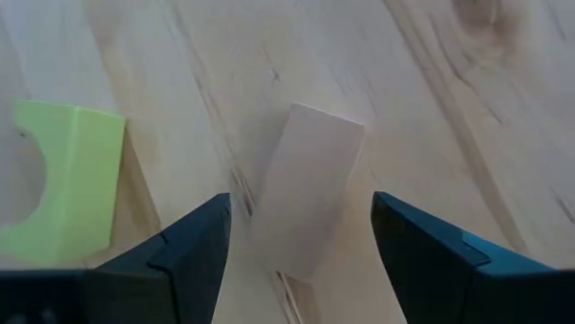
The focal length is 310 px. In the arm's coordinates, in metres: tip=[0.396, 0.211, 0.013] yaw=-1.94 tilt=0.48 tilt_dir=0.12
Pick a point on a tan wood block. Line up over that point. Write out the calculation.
Tan wood block: pixel (305, 189)
Where the gripper would land: (308, 203)
Gap right in the picture: about -0.001 m
Gap up in the picture: about 0.005 m
Picture right, in the arm's axes = (cos(yaw), sin(yaw)) = (cos(-1.94), sin(-1.94)) = (-0.361, -0.933)
Picture up, in the arm's axes = (-sin(yaw), cos(yaw)) = (0.933, -0.361)
Move = gap right * picture right + gap up * picture up = -0.001 * (-0.361, -0.933) + 0.005 * (0.933, -0.361) = (0.005, -0.001) m
Target = tip + move = (0.396, 0.211) + (0.005, -0.001) = (0.401, 0.210) m
Distance to move = sqrt(0.005^2 + (-0.001)^2) = 0.005 m
Lined up already (within 0.02 m)? 0.005 < 0.02, so yes
